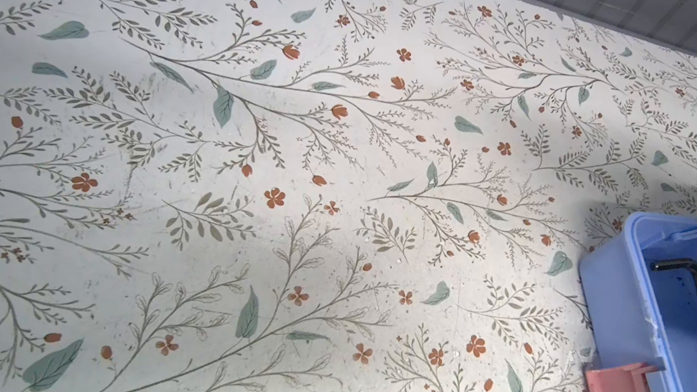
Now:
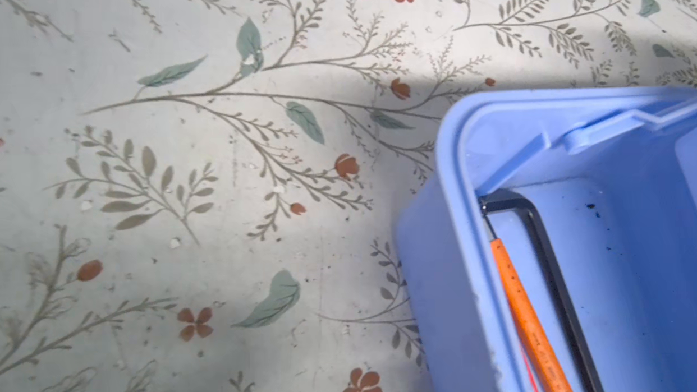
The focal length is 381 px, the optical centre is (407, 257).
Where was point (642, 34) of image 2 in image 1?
[653, 176]
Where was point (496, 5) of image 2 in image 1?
[557, 157]
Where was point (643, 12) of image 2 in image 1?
[655, 162]
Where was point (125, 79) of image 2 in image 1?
[382, 187]
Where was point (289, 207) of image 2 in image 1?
[446, 252]
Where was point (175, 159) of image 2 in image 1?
[400, 224]
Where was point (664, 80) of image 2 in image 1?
[668, 206]
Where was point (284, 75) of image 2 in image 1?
[446, 189]
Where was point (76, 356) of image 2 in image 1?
[361, 301]
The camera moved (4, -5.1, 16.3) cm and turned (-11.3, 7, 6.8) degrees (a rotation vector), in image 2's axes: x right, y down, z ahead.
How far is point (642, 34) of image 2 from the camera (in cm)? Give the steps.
Same point in image 1: (653, 176)
Lens distortion: small, but non-square pixels can throw off triangulation
Depth ≈ 28.8 cm
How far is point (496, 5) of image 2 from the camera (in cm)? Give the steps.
Same point in image 1: (557, 157)
Lens distortion: small, but non-square pixels can throw off triangulation
Depth ≈ 23.9 cm
